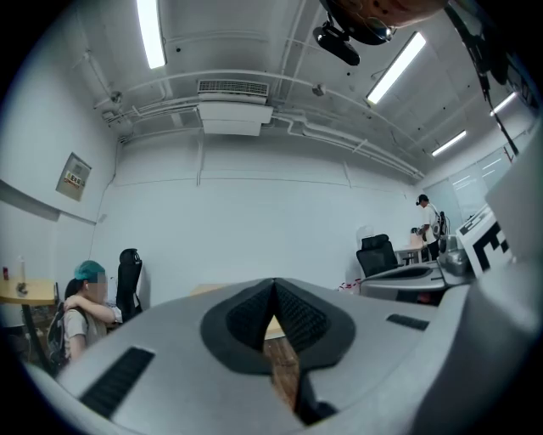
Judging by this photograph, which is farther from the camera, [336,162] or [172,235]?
[336,162]

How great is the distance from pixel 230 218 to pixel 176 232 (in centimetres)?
65.7

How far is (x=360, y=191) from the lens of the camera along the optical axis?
204.3cm

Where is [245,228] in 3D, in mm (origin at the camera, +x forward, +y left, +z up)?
(1464, 307, -133)

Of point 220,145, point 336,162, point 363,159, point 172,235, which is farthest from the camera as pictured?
point 363,159

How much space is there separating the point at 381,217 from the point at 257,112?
8.960ft

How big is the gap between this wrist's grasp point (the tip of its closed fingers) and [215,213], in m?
1.484

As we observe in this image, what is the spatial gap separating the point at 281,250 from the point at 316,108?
208.6 centimetres

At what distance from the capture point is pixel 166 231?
1249mm

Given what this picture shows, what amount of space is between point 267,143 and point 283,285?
2163mm

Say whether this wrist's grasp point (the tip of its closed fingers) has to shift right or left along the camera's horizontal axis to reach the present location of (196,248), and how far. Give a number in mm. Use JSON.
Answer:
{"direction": "left", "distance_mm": 854}

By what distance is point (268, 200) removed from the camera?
5.284 ft

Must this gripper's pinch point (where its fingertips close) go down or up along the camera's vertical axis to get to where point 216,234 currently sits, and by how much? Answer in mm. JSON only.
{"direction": "down", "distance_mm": 143}

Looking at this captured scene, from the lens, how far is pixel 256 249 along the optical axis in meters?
1.435

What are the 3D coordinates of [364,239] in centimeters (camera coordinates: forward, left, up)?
(146.4, -122.0, -28.5)

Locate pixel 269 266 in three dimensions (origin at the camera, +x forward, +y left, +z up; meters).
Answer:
(1.416, 0.031, -0.562)

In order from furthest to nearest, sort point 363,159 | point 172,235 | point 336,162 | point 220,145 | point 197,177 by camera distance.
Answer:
1. point 363,159
2. point 336,162
3. point 220,145
4. point 197,177
5. point 172,235

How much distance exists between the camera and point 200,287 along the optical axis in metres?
1.103

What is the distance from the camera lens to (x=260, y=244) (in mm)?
1460

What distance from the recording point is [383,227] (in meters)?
2.000

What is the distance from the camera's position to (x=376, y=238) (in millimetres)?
1452

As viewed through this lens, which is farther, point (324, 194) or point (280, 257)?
point (324, 194)

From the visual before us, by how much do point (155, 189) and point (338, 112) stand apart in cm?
318.2

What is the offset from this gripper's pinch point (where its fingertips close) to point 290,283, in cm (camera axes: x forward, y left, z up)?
(-1.2, -0.7, -0.1)

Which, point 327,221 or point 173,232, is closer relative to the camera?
point 173,232

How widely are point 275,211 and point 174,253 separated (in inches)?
51.19

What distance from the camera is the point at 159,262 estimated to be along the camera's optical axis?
114.7cm
